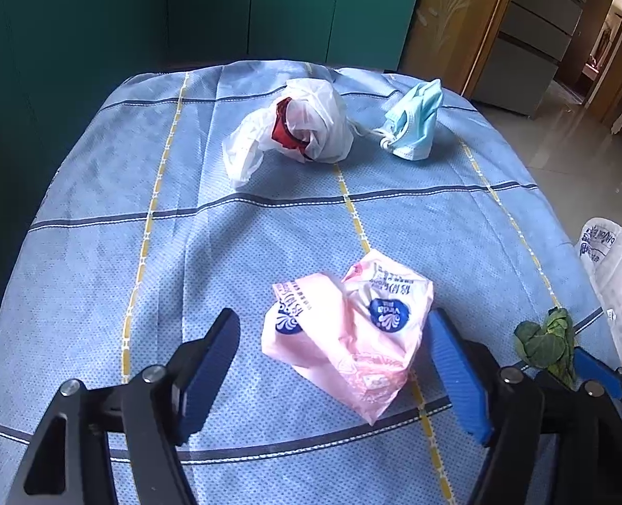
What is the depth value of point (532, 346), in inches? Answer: 6.6
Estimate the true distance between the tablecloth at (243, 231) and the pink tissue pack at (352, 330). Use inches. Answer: 4.5
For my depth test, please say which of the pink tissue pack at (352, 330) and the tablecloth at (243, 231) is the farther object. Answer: tablecloth
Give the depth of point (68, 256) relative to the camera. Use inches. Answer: 7.2
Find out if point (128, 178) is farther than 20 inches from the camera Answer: No.
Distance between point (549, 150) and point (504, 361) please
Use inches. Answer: 79.0
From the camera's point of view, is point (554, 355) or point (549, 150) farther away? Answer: point (549, 150)
